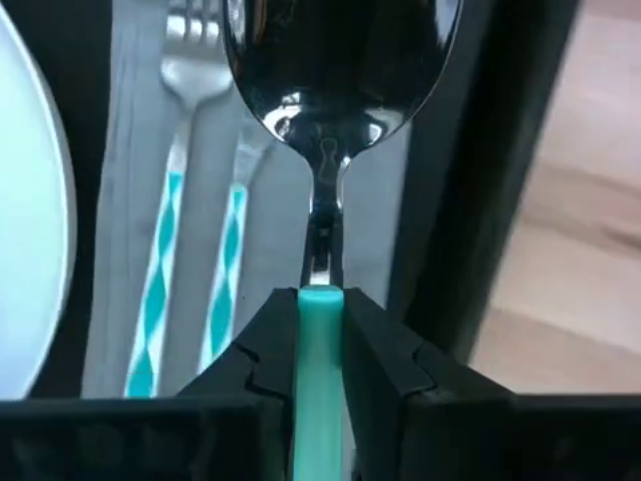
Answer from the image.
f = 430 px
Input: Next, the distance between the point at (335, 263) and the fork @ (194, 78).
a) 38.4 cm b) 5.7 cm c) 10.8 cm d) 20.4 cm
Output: c) 10.8 cm
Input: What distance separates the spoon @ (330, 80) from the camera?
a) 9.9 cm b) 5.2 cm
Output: a) 9.9 cm
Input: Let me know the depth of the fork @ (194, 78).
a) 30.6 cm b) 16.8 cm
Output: b) 16.8 cm
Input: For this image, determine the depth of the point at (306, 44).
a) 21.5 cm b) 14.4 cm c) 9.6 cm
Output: c) 9.6 cm
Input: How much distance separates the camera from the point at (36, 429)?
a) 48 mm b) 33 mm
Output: b) 33 mm
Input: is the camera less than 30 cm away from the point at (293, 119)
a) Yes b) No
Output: a) Yes
